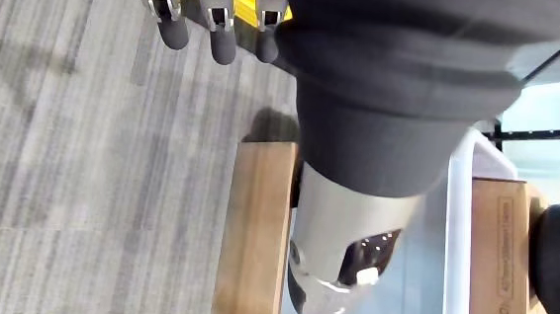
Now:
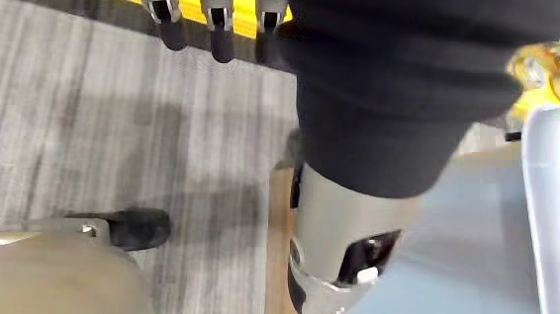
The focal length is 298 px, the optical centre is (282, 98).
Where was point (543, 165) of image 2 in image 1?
[459, 164]
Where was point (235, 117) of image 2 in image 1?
[216, 91]
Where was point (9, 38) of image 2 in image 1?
out of view
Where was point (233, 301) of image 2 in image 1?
[196, 248]
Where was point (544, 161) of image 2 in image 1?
[460, 162]
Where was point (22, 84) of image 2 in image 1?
[20, 22]
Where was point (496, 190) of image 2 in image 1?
hidden
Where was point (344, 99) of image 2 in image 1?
on the gripper
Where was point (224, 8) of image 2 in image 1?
on the gripper
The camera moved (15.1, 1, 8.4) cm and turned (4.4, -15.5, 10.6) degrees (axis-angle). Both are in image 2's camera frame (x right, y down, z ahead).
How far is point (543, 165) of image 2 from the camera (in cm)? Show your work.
In image 1: (459, 164)
Lens distortion: small
Corrected for the turn = (459, 164) rotated by (-4.4, 15.5, -10.6) degrees = (613, 156)
Disparity in x = 613 - 543 = 70 px
Pixels from centre = 613 - 282 = 331 px
Depth = (focal length * move right - pixels from centre * move ahead) / disparity = (298 * 15.1 - 331 * 8.4) / 70 = (4499.8 - 2780.4) / 70 = 1719.4 / 70 = 24.6 cm
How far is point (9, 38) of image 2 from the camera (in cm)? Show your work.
In image 1: out of view, so can't triangulate
Depth by eye ~ 52.5 cm
